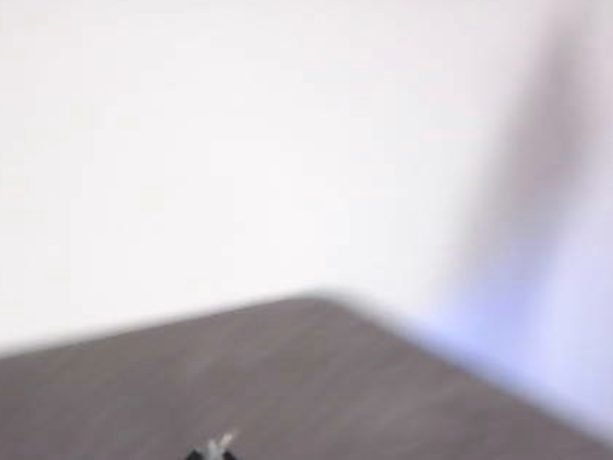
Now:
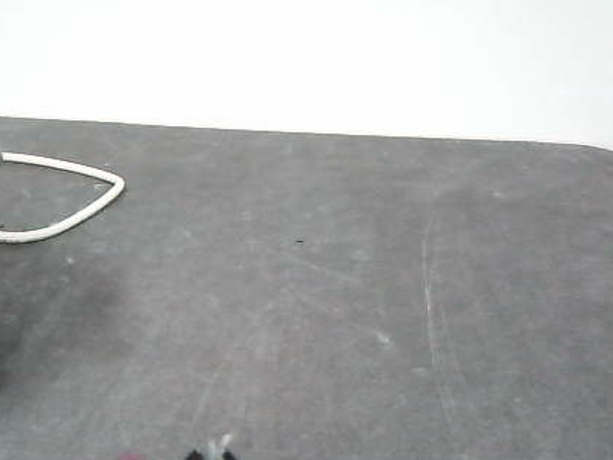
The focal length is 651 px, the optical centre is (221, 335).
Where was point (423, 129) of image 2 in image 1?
[175, 313]
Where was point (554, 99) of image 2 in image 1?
[269, 266]
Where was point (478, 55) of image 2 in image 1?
[199, 247]
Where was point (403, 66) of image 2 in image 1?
[141, 267]
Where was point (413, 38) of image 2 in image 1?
[142, 245]
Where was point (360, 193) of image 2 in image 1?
[130, 392]
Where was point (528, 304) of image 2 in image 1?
out of view
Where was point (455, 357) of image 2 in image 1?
out of view
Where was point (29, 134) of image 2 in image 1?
out of view
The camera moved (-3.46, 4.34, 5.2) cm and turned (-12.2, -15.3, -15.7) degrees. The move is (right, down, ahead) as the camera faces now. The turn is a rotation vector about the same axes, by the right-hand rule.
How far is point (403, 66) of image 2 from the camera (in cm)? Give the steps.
Same point in image 1: (141, 267)
Lens distortion: small
With the camera's turn undone = (141, 267) rotated by (12.2, 15.3, 15.7) degrees = (357, 125)
Shift in y = 125 - 66 = 59 px
Pixels from centre = 125 - 335 = -210 px
Depth = (focal length · move down - pixels from centre · move ahead) / shift = (651 · 4.34 - (-210) · 5.2) / 59 = (2825.34 - (-1092)) / 59 = 3917.34 / 59 = 66.4 cm
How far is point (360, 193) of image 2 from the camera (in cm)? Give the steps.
Same point in image 1: (130, 392)
Lens distortion: small
With the camera's turn undone = (130, 392) rotated by (12.2, 15.3, 15.7) degrees = (310, 251)
Shift in y = 251 - 193 = 58 px
Pixels from centre = 251 - 335 = -84 px
Depth = (focal length · move down - pixels from centre · move ahead) / shift = (651 · 4.34 - (-84) · 5.2) / 58 = (2825.34 - (-436.8)) / 58 = 3262.14 / 58 = 56.2 cm
